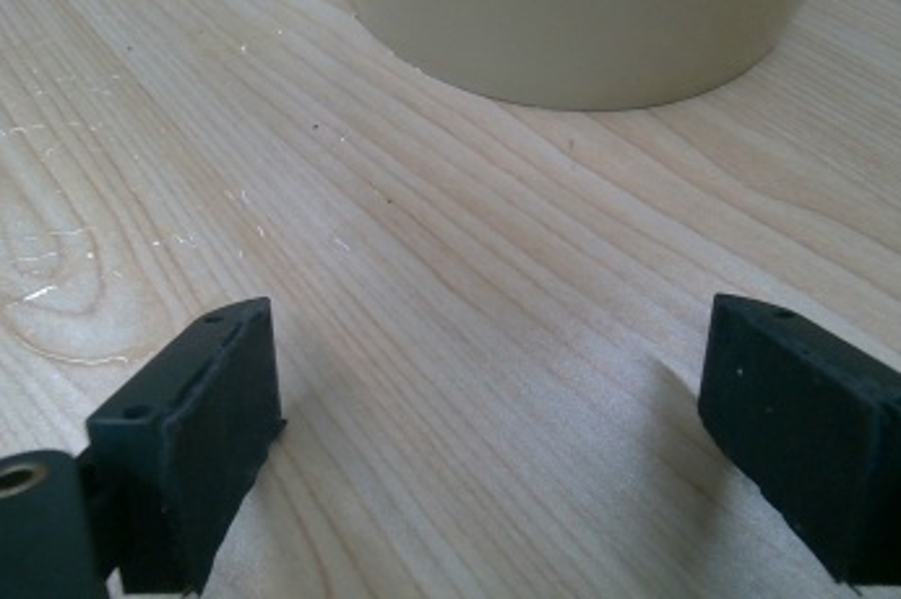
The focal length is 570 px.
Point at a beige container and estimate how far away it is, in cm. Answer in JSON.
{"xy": [587, 42], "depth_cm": 12.2}
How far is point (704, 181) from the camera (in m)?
0.129
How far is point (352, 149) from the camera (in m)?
0.134
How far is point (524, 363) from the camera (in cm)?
10.7
